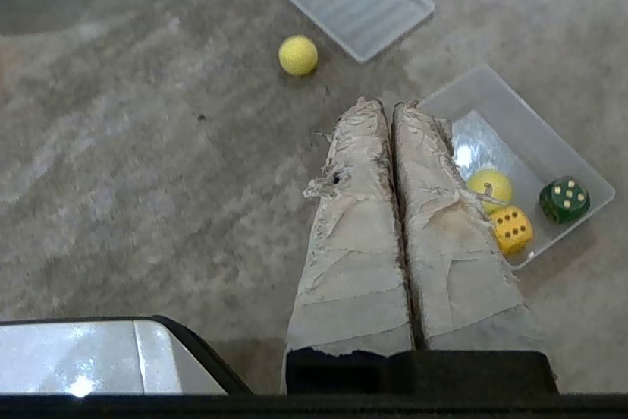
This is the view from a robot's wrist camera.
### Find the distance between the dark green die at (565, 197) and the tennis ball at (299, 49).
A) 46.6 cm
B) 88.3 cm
A

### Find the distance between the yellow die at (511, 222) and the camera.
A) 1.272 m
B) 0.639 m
B

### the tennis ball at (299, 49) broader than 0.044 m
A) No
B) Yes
B

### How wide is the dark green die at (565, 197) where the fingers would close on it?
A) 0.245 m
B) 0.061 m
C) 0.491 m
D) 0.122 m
B

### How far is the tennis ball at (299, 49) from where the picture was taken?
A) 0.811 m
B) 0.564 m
A

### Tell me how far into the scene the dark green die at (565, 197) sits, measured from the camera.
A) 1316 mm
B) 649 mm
B

